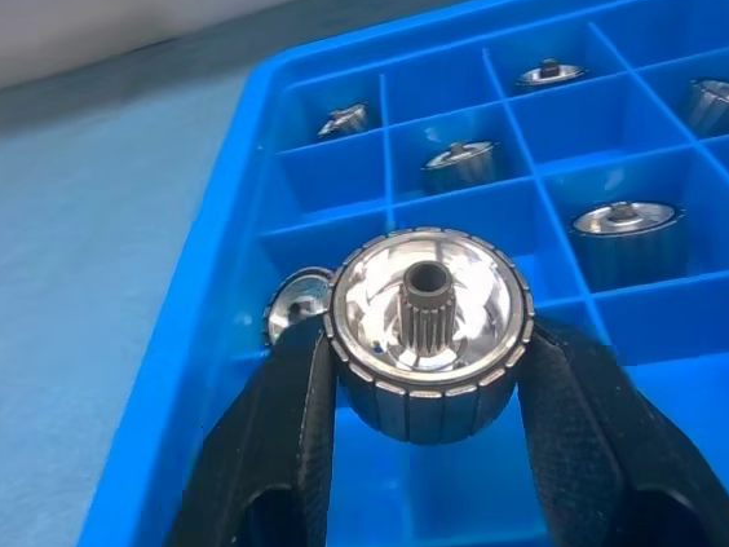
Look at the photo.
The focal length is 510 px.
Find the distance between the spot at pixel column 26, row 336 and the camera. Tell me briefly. Close to 248 millimetres.
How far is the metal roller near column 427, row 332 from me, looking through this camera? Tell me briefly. 88 millimetres, roughly.
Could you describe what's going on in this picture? A dark two-fingered gripper is holding a shiny ridged metal part with a small toothed shaft in its center. Below and behind it is a bright blue tray divided into compartments, some holding similar metal parts and others empty. The tray rests on a pale bluish surface.
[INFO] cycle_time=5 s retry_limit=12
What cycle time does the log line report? The log line reports a cycle time of 5 s.
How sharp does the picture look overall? The image is somewhat soft, with the background parts looking blurrier than the one up close.
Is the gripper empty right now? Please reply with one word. No
